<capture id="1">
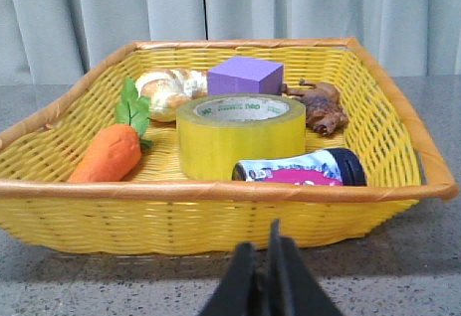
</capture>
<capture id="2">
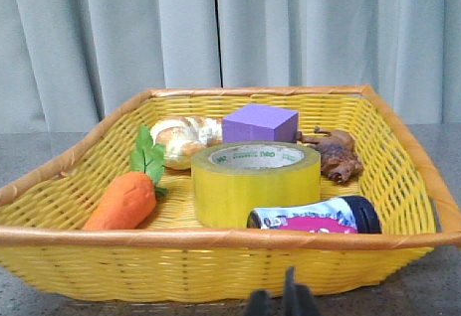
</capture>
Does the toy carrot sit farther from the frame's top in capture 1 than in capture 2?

No

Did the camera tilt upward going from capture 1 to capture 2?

Yes

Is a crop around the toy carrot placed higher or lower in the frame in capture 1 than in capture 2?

Higher

